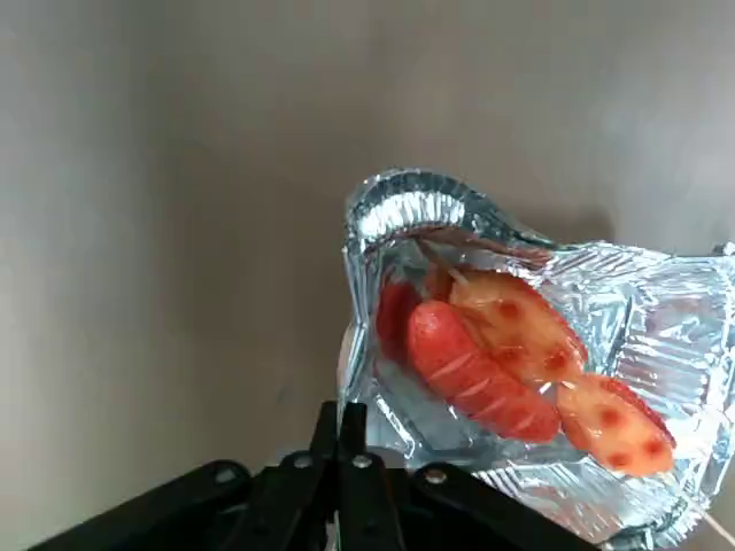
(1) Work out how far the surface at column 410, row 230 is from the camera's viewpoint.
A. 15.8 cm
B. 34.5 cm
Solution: A
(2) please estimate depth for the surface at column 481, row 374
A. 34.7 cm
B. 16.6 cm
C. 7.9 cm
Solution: B
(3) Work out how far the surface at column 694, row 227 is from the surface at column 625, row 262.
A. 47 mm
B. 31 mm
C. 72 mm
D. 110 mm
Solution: D
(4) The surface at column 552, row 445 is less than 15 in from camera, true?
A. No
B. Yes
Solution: B
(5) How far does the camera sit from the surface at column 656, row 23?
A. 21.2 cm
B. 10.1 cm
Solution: A
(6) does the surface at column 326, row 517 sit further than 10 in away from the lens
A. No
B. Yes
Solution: A
